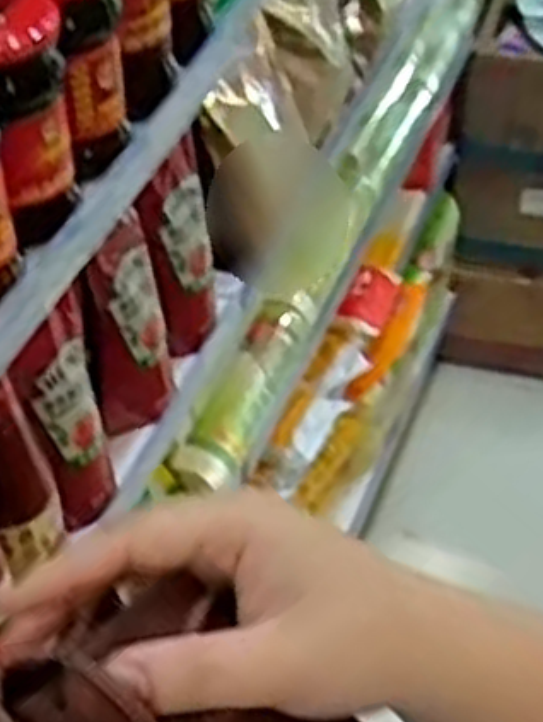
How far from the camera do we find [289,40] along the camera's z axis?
1100 mm

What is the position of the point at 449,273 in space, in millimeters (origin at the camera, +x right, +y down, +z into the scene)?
(280, -132, 1957)

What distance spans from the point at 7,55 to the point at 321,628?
0.374m

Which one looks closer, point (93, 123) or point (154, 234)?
point (93, 123)

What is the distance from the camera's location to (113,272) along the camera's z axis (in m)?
0.777

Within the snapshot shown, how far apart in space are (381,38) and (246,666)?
1.052m

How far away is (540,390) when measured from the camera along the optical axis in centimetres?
204.3

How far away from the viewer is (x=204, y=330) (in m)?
0.934

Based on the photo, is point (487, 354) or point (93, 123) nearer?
point (93, 123)

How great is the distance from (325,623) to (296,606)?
1.3 centimetres

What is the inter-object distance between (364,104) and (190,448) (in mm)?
470

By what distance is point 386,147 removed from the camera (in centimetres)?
149.2

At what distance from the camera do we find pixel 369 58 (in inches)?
48.80

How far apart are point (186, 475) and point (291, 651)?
0.703 metres

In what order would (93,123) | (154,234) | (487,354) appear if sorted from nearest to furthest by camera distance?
(93,123), (154,234), (487,354)

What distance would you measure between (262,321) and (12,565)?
0.541 metres

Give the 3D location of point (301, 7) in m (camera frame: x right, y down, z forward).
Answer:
(0.022, -0.310, 1.119)

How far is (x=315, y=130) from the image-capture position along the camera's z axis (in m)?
1.207

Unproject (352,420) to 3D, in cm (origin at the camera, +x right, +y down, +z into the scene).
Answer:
(10.9, 8.4, 161.2)

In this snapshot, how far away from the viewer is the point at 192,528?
0.322m

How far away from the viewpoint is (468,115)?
6.112ft

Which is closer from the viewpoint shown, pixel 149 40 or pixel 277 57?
pixel 149 40

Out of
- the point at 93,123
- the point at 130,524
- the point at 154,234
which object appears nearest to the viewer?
the point at 130,524
